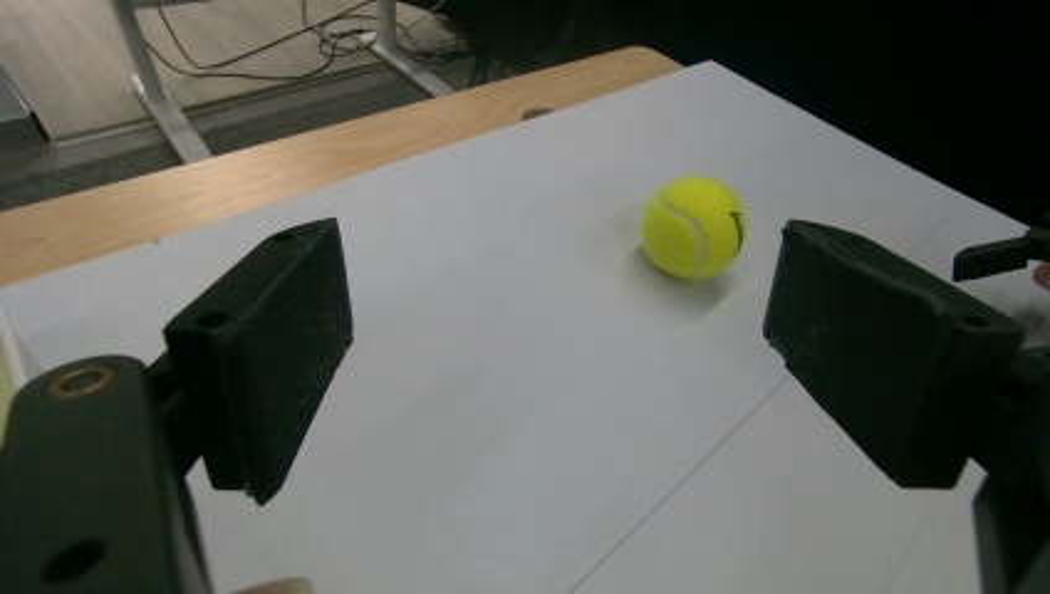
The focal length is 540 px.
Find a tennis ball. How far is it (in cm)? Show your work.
Location: (694, 221)
Edge pixels: (656, 265), (730, 191)
Span in pixels = √((730 − 656)² + (265 − 191)²) = 105 px
Physical span ≈ 6.3 cm
Distance from the camera = focal length × physical span ÷ span in pixels = 540 × 6.3 ÷ 105 = 32.4 cm
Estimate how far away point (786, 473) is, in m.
0.28
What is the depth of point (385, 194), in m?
0.39
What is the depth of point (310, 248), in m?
0.09
